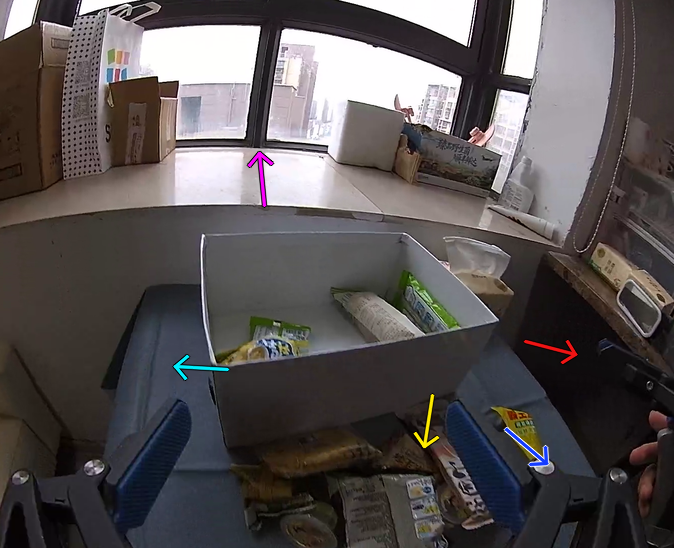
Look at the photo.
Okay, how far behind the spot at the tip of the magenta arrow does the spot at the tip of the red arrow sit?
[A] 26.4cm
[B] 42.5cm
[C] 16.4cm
A
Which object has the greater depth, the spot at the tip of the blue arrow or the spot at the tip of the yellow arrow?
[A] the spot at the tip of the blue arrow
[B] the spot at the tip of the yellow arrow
B
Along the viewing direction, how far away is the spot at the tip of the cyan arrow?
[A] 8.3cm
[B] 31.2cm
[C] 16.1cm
B
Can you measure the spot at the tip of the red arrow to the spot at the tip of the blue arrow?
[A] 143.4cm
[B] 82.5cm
A
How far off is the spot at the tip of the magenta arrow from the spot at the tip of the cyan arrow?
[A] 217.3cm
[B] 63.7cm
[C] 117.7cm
B
